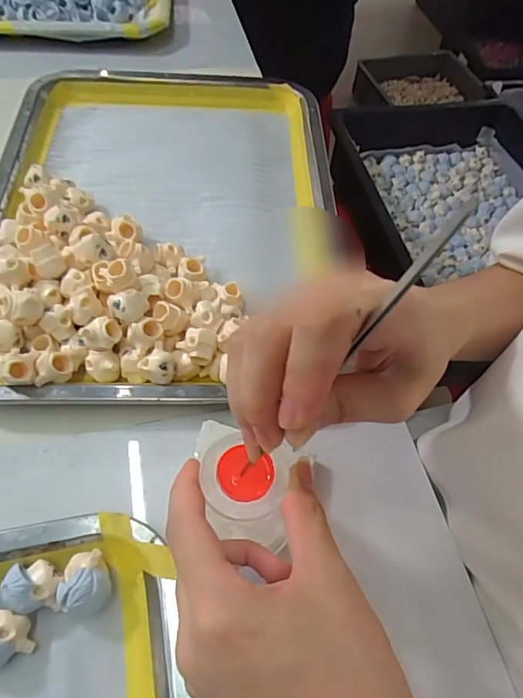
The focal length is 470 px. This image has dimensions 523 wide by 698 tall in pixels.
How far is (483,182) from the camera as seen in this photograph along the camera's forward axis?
2.457 feet

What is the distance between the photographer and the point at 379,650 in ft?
0.499

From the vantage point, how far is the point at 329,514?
26.2 centimetres

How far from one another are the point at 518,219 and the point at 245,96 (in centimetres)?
29.9

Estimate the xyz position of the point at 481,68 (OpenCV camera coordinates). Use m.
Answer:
(0.847, -1.075, 1.908)

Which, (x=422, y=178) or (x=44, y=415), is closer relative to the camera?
(x=44, y=415)

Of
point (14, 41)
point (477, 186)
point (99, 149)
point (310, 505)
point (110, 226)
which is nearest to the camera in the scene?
point (310, 505)

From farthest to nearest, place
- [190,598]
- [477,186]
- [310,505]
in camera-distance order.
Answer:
[477,186]
[310,505]
[190,598]

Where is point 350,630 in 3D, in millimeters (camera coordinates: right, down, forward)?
(30, 97, 153)

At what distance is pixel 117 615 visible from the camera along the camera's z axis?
22.3cm

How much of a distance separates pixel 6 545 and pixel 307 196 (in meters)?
0.326

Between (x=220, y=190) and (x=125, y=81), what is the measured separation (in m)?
0.185

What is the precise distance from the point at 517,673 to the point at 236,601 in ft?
0.488

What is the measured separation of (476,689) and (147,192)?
0.400 metres

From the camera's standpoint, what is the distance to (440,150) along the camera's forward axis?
0.774m

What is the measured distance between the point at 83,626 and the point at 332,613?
0.445 feet

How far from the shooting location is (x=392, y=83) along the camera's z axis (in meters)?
1.817

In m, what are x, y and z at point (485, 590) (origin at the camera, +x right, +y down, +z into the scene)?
(0.111, 0.120, 0.224)

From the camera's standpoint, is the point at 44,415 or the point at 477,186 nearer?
the point at 44,415

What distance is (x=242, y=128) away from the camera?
454 mm

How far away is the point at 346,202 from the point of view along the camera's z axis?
764 millimetres

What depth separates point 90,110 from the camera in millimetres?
469
